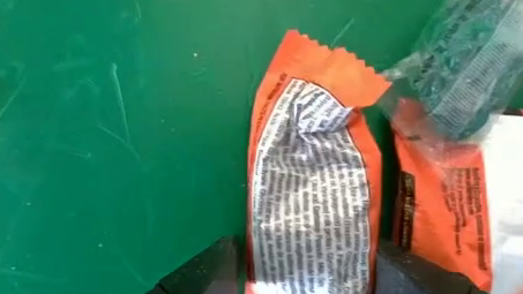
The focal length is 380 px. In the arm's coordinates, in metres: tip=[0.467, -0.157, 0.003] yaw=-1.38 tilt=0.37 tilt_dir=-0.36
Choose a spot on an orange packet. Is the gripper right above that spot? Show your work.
Orange packet: pixel (313, 150)
Where the gripper would land: (303, 253)
Error right in the image ≈ -0.001 m
Error up in the image ≈ 0.030 m
Image right, in the arm's axes = (cos(yaw), sin(yaw)) = (cos(-1.38), sin(-1.38)) = (0.190, -0.982)
Image up, in the arm's axes = (-sin(yaw), cos(yaw)) = (0.982, 0.190)
Move = error right × image right + error up × image up = -0.001 × (0.190, -0.982) + 0.030 × (0.982, 0.190) = (0.029, 0.007) m
Target = tip + move = (0.467, -0.157) + (0.029, 0.007) = (0.496, -0.150) m
Length of the move = √(0.029² + 0.007²) = 0.030 m
Lined up (within 0.02 m)? 0.030 ≥ 0.02, so no
